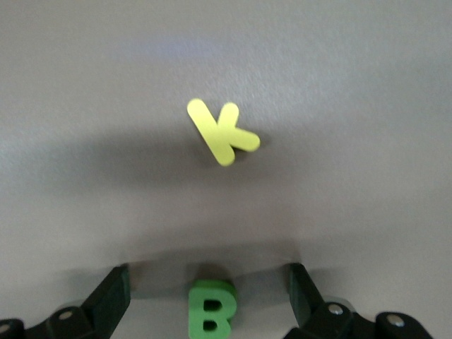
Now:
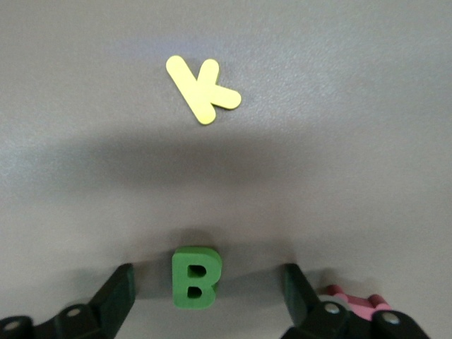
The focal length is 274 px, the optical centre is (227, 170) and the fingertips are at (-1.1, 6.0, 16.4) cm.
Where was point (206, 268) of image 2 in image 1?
[222, 302]
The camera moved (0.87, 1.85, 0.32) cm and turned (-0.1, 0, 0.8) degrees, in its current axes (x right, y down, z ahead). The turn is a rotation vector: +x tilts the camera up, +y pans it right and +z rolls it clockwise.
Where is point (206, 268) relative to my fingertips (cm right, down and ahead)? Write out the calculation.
In image 1: (222, 302)
Lens distortion: small
With the camera's turn undone = (222, 302) rotated by (0.1, 0, -0.8) degrees = (224, 301)
Shift in y = 301 − 268 = 33 px
Pixels from centre = 301 − 170 = 131 px
Depth = (focal length × move down − pixels from centre × move ahead) / shift = (274 × 1.85 − 131 × 0.32) / 33 = (506.9 − 41.92) / 33 = 464.98 / 33 = 14.1 cm
Right of the camera = (x − centre x) × depth / focal length = (206 − 227) × 14.1 / 274 = -1.1 cm
Down from the camera = (y − centre y) × depth / focal length = (268 − 170) × 14.1 / 274 = 5.0 cm
Offset = (right, down, depth) − fingertips = (-1.1, 5.0, 14.1) − (-1.1, 6.0, 16.4) = (0.0, -1.0, -2.3) cm
Between the fingers? maybe
